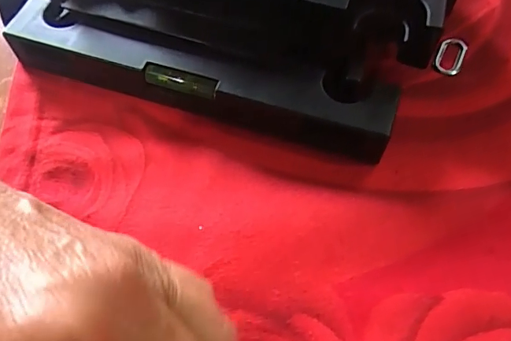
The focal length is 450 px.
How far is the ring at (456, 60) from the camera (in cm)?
24.2
